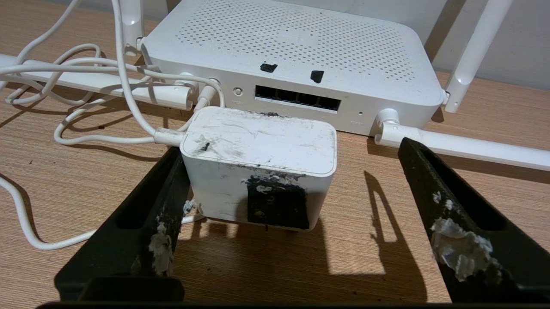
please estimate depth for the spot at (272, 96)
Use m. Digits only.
0.18
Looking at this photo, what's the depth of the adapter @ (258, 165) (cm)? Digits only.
9
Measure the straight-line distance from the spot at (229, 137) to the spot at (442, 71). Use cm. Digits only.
29
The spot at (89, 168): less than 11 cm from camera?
No.
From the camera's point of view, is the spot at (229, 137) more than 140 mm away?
No.
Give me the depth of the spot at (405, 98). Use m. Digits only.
0.17
